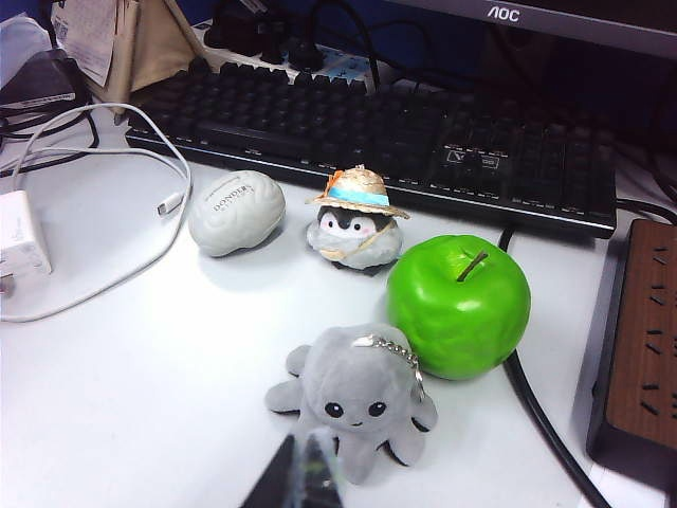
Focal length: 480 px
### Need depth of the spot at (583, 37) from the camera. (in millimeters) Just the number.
346

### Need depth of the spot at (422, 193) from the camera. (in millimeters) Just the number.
384

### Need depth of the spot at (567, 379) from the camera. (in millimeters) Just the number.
292

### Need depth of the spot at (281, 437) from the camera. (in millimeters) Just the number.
258

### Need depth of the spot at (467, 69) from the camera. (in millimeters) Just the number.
547

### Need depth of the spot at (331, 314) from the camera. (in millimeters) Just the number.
322

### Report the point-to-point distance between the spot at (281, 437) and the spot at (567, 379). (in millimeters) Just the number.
173

